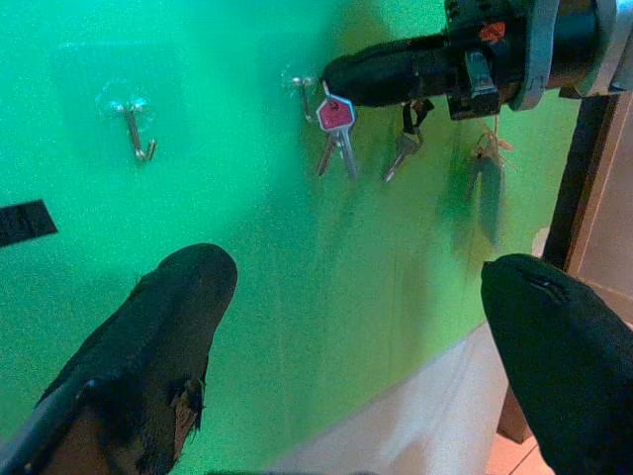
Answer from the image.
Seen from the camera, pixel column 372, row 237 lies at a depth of 32 centimetres.
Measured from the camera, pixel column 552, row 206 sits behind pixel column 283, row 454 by 18 centimetres.
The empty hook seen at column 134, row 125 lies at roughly 19 centimetres from the camera.
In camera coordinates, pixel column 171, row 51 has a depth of 19 centimetres.
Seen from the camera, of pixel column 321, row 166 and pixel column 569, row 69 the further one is pixel column 321, row 166.
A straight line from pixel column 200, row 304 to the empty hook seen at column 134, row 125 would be 14 centimetres long.
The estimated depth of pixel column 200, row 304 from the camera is 8 centimetres.
